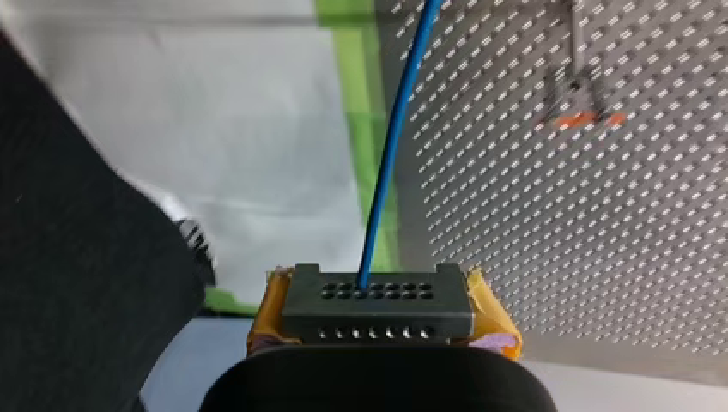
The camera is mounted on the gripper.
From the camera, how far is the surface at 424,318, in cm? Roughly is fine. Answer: about 11 centimetres
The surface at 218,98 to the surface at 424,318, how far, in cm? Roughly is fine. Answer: about 49 centimetres
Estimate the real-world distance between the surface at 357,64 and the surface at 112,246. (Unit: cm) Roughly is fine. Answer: about 41 centimetres
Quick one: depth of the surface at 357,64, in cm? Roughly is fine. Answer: about 46 centimetres
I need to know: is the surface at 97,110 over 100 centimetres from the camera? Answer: no
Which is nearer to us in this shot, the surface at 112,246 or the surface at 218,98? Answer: the surface at 218,98
